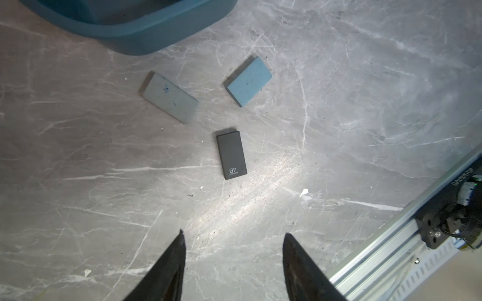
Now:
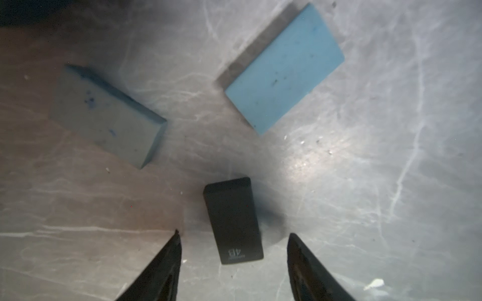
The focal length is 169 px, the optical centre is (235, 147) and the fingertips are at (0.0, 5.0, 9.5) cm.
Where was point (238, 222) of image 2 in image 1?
[234, 152]
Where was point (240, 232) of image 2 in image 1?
[235, 159]
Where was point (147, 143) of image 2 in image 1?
[191, 110]
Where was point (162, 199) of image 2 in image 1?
[191, 146]
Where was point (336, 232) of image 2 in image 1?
[280, 161]
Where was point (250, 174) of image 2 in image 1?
[238, 129]
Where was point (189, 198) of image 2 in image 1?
[207, 144]
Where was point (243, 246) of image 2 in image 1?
[237, 166]
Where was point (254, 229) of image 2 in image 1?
[242, 155]
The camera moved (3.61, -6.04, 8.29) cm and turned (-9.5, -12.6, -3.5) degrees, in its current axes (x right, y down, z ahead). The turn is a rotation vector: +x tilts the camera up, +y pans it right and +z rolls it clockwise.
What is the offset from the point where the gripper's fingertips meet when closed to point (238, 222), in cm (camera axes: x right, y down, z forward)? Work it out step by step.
Same point in image 1: (234, 152)
Lens distortion: small
With the camera's turn undone = (234, 152) rotated by (9.5, 12.6, 3.5) degrees = (273, 125)
Disparity in y = 125 - 222 = -97 px
Pixels from centre = 125 - 147 = -22 px
Depth = (focal length × move down - pixels from centre × move ahead) / disparity = (169 × (-6.04) - (-22) × 8.29) / (-97) = (-1020.76 - (-182.38)) / (-97) = -838.38 / (-97) = 8.6 cm
Right of the camera ≈ 0.1 cm
Down from the camera ≈ 3.6 cm
Offset = (right, down, depth) - fingertips = (0.1, 3.6, 8.6) - (0.0, 5.0, 9.5) = (0.1, -1.4, -0.9) cm
Between the fingers? maybe
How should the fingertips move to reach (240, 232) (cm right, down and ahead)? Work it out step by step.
Same point in image 1: (235, 159)
Lens distortion: small
With the camera's turn undone = (235, 159) rotated by (9.5, 12.6, 3.5) degrees = (273, 132)
Disparity in y = 132 - 232 = -100 px
Pixels from centre = 132 - 147 = -15 px
Depth = (focal length × move down - pixels from centre × move ahead) / disparity = (169 × (-6.04) - (-15) × 8.29) / (-100) = (-1020.76 - (-124.35)) / (-100) = -896.41 / (-100) = 9.0 cm
Right of the camera ≈ 0.3 cm
Down from the camera ≈ 4.2 cm
Offset = (right, down, depth) - fingertips = (0.3, 4.2, 9.0) - (0.0, 5.0, 9.5) = (0.3, -0.8, -0.5) cm
Between the fingers? yes
